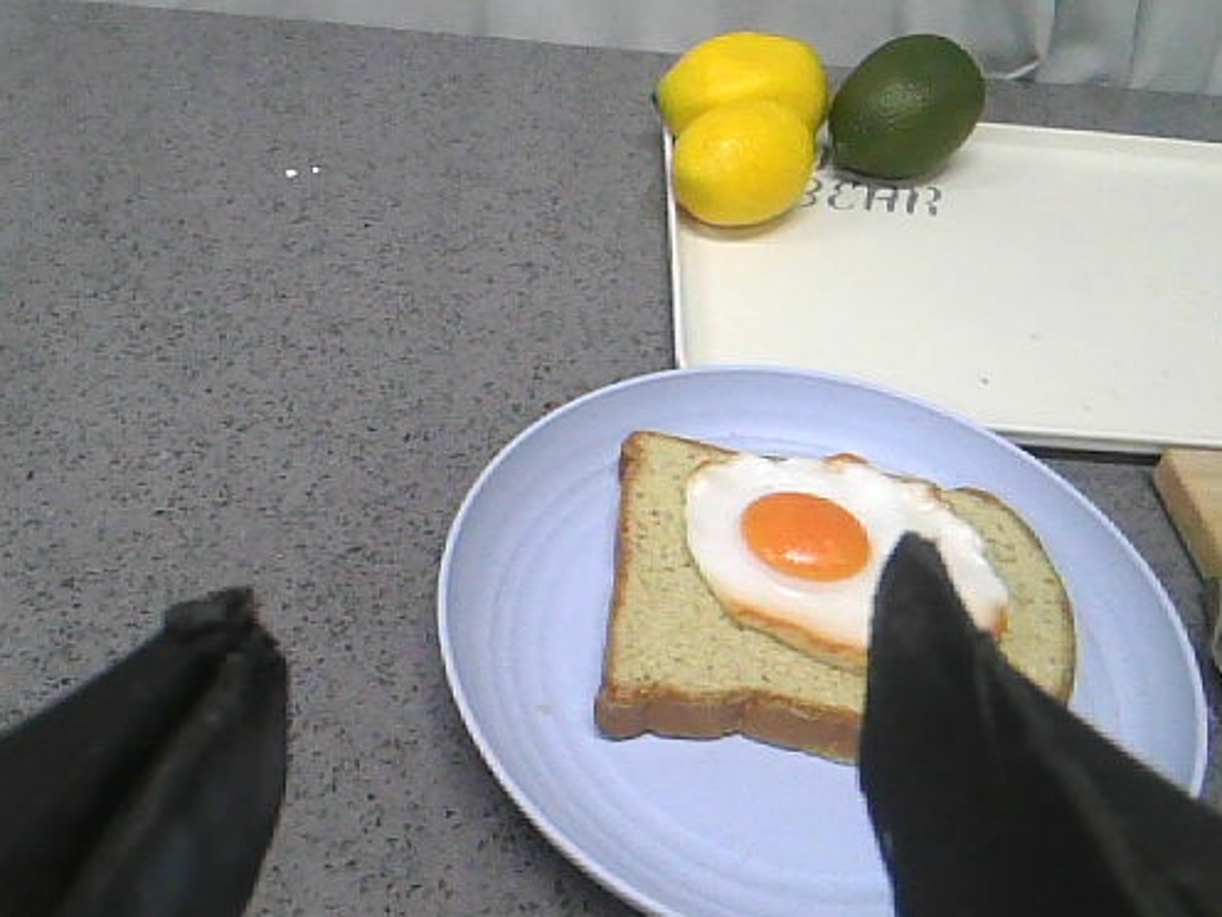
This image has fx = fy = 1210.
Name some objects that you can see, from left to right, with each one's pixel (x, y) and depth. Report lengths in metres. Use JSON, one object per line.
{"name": "bread slice", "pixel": [676, 664], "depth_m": 0.349}
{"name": "yellow lemon", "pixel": [723, 70], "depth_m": 0.592}
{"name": "yellow lemon", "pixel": [747, 163], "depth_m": 0.551}
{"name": "fried egg", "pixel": [797, 550], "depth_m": 0.371}

